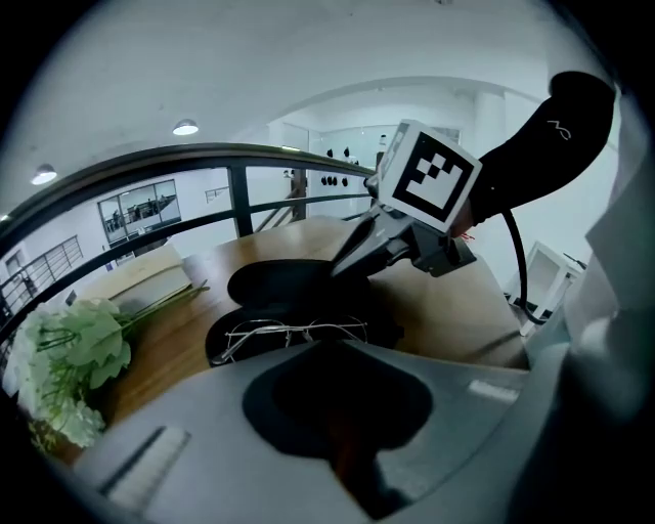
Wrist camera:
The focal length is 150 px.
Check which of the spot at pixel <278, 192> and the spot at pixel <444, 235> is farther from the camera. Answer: The spot at pixel <278, 192>.
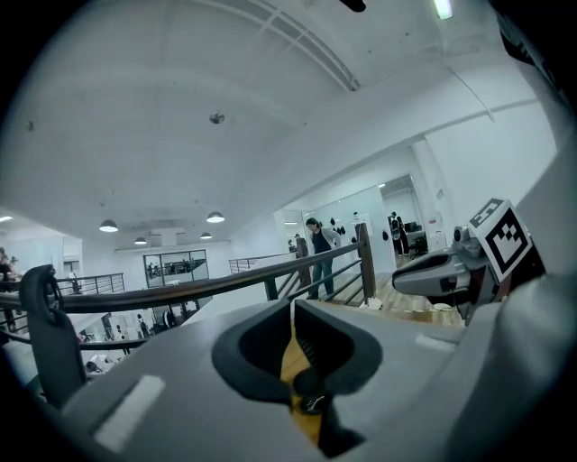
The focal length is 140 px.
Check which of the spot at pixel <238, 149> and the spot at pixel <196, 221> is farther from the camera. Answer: The spot at pixel <196, 221>.
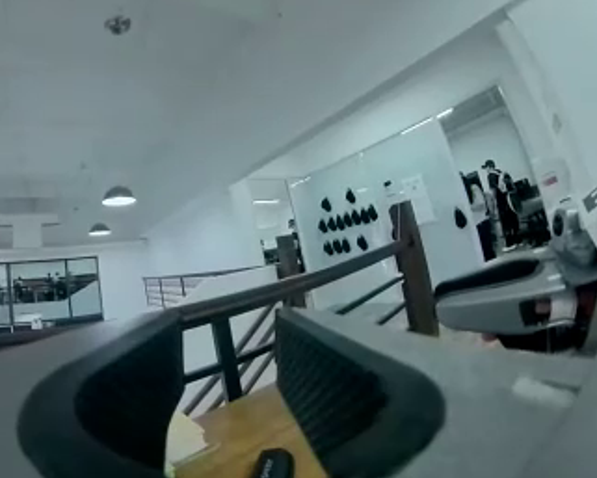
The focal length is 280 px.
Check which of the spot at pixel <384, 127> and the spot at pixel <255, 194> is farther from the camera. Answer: The spot at pixel <255, 194>.
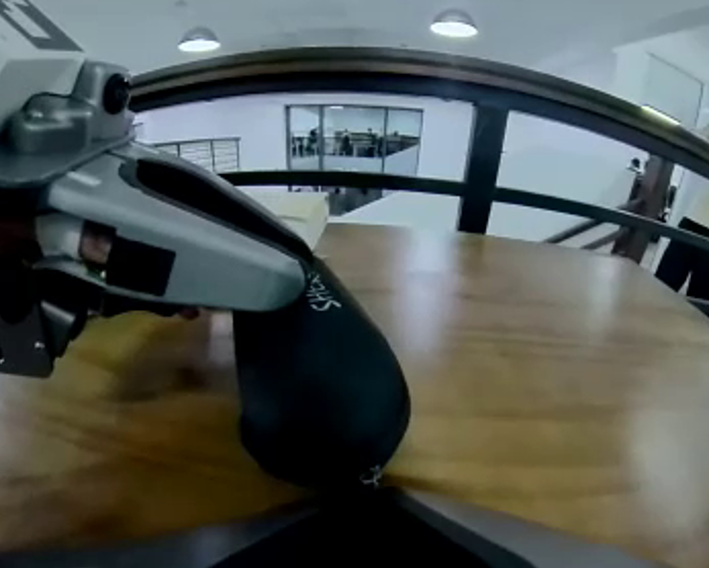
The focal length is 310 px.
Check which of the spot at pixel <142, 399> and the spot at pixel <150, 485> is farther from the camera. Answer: The spot at pixel <142, 399>.
